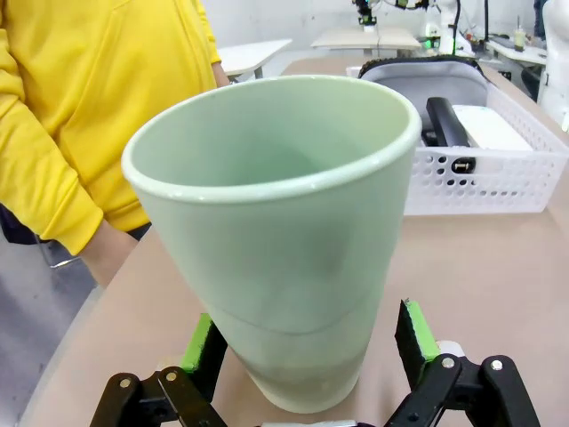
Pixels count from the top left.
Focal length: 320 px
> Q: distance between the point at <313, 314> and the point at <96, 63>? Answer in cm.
approx. 38.9cm
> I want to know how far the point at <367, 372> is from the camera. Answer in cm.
approx. 18.3cm
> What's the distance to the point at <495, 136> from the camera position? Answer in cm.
approx. 29.1cm
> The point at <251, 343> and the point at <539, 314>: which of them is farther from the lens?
the point at <539, 314>
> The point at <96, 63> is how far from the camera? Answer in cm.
approx. 31.0cm
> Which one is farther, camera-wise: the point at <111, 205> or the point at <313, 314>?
the point at <111, 205>
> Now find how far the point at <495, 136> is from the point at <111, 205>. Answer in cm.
approx. 49.0cm
